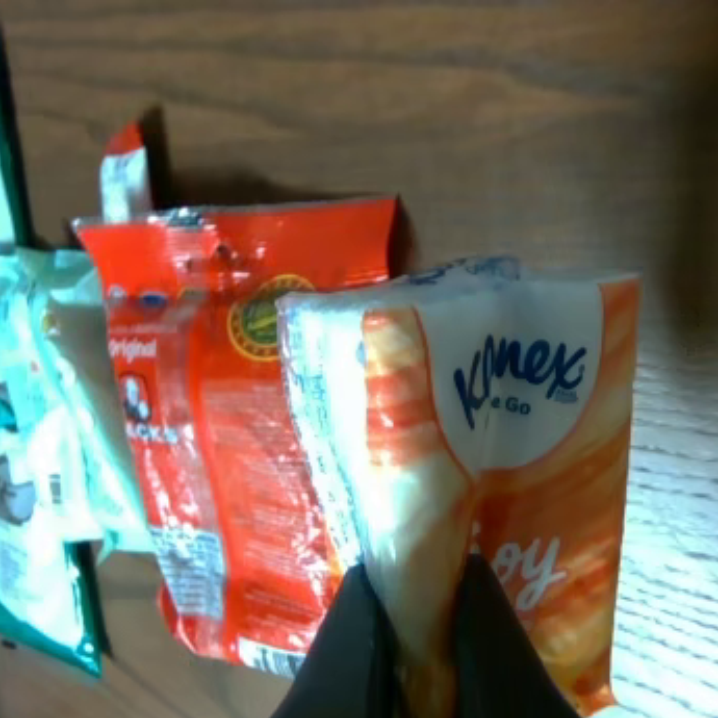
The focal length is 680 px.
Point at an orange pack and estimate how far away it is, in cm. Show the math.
Pixel: (198, 267)
Opposite edges: (234, 209), (260, 666)
Span in pixels = √((260 - 234)² + (666 - 209)²) = 458 px
Real span ≈ 14.7 cm
Depth = focal length × real span / span in pixels = 680 × 14.7 / 458 = 21.8 cm
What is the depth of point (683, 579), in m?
0.17
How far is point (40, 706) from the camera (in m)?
0.39
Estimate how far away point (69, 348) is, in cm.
25.0
